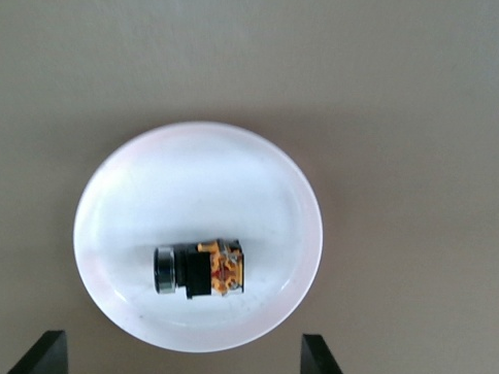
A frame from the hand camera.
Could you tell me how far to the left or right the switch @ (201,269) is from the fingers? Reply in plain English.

The lateral move that lines the hand up with the switch @ (201,269) is 3 mm right.

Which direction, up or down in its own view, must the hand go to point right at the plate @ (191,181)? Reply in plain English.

The gripper, to aim squarely at the plate @ (191,181), must move in the image up.

